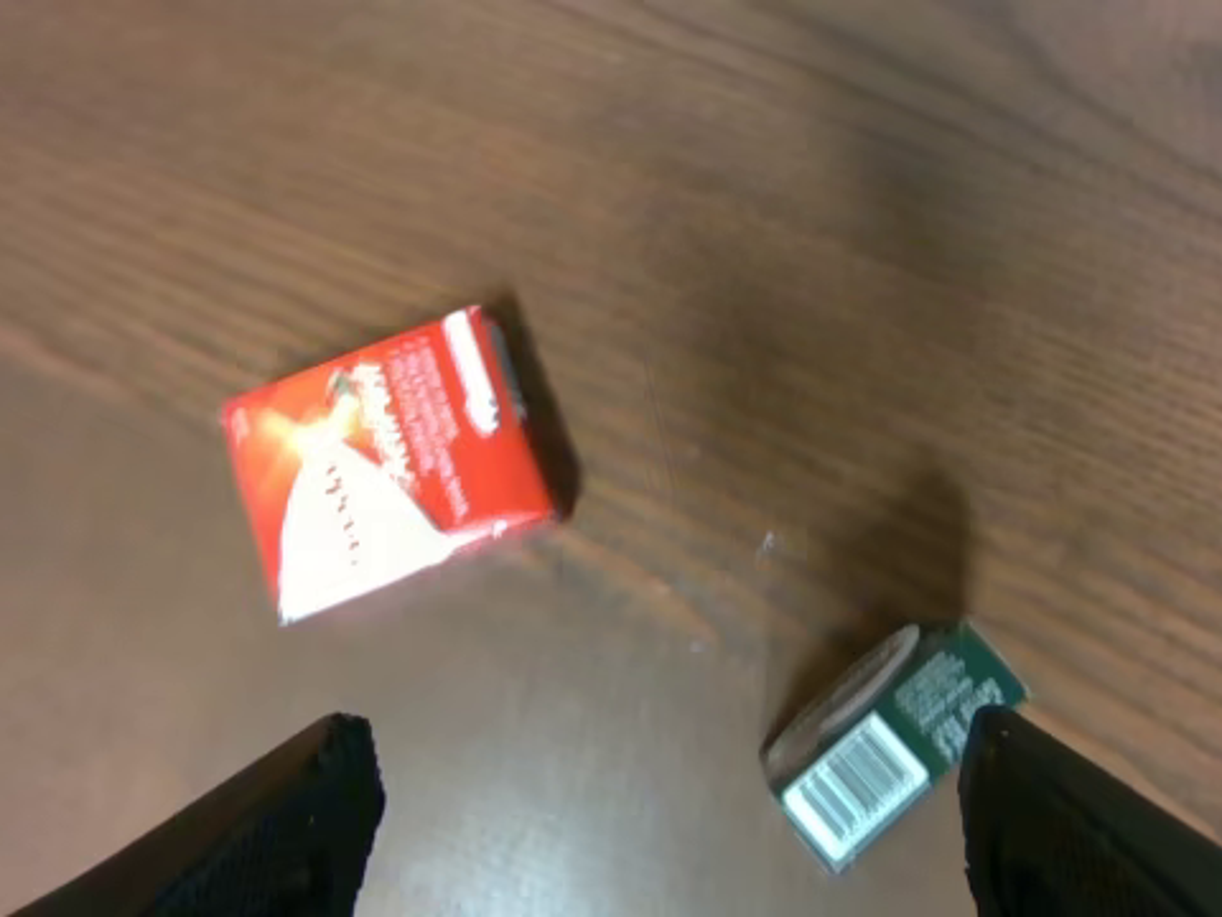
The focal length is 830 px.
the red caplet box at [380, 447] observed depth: 10 in
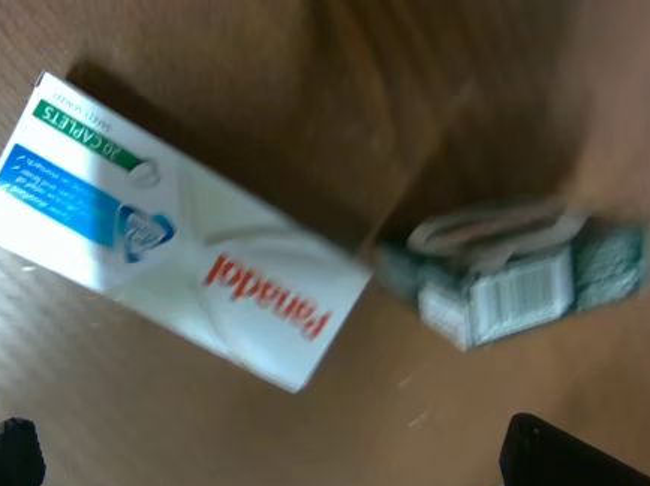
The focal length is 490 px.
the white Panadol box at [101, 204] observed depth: 6 in
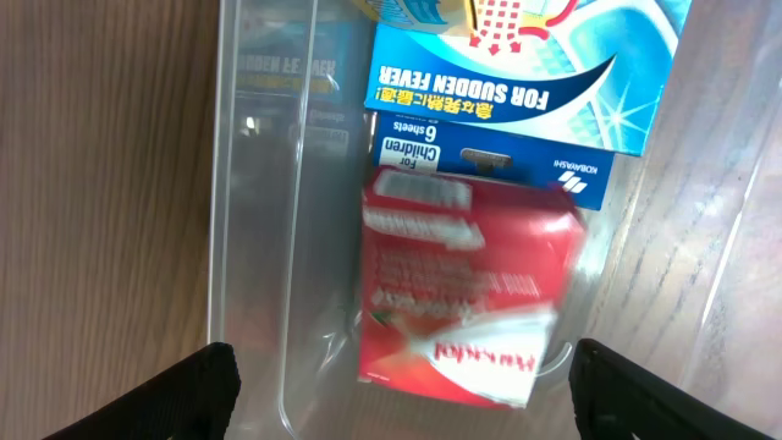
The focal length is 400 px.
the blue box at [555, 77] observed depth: 5 in
